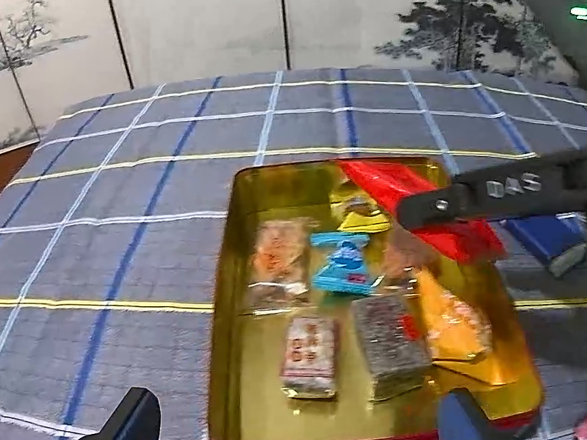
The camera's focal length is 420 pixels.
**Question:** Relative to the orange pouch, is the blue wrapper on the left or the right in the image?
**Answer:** left

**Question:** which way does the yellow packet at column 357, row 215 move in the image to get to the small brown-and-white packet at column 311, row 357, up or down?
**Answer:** down

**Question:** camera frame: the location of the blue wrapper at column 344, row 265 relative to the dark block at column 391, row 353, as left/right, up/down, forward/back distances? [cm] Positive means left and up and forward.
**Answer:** (2.2, 5.3, 5.8)

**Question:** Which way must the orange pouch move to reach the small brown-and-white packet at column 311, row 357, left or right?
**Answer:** left

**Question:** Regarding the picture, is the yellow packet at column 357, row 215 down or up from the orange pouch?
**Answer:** up

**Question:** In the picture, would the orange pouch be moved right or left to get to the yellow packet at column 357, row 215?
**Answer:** left

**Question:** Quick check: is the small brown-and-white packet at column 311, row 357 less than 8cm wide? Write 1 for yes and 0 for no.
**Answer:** 1

